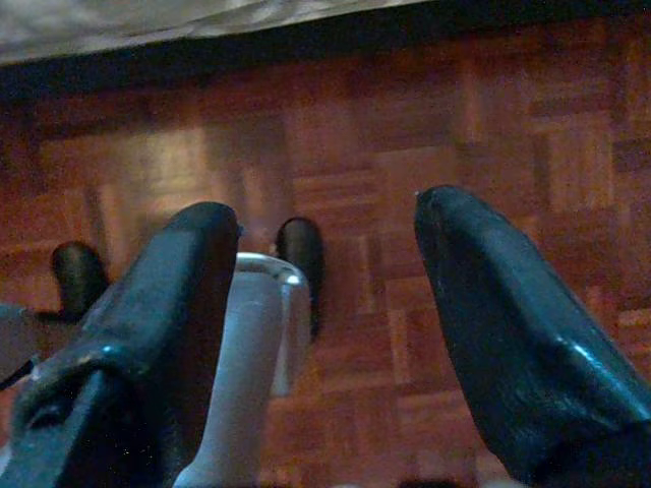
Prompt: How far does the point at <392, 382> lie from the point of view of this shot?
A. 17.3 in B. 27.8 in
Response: B

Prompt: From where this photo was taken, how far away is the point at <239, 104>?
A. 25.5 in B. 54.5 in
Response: A

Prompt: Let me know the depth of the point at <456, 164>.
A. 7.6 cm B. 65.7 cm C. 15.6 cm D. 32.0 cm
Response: B

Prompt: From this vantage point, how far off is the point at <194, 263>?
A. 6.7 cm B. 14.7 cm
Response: A

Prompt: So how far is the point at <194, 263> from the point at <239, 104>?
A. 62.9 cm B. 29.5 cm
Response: A

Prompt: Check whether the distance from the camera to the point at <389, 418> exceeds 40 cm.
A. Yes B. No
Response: A

